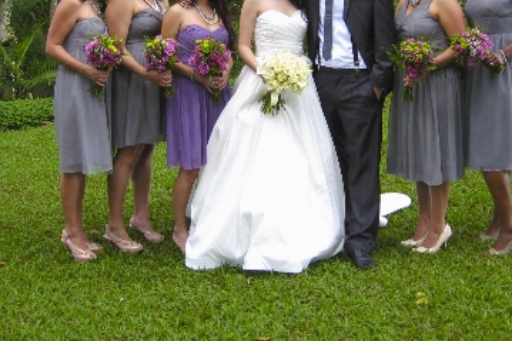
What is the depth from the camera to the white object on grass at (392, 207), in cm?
657.6
